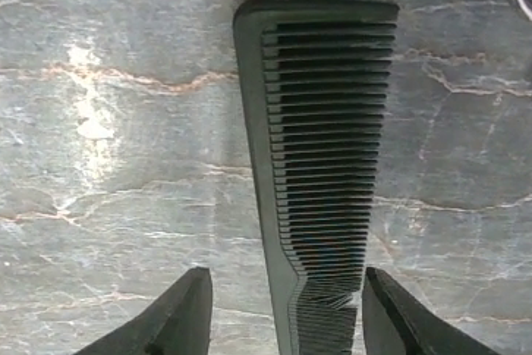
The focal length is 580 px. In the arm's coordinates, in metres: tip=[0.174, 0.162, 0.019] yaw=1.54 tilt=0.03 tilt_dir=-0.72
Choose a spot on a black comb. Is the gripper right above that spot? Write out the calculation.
Black comb: pixel (320, 182)
Where the gripper would land: (288, 245)
Gap right in the picture ≈ 0.007 m
Gap up in the picture ≈ 0.026 m
Picture right, in the arm's axes = (cos(yaw), sin(yaw)) = (cos(1.54), sin(1.54)) = (0.031, 1.000)
Picture up, in the arm's axes = (-sin(yaw), cos(yaw)) = (-1.000, 0.031)
Move = gap right × picture right + gap up × picture up = 0.007 × (0.031, 1.000) + 0.026 × (-1.000, 0.031) = (-0.026, 0.008) m
Goal = tip + move = (0.174, 0.162) + (-0.026, 0.008) = (0.148, 0.170) m
Distance to move = √((-0.026)² + 0.008²) = 0.027 m
Lined up (within 0.02 m)? 0.027 ≥ 0.02, so no
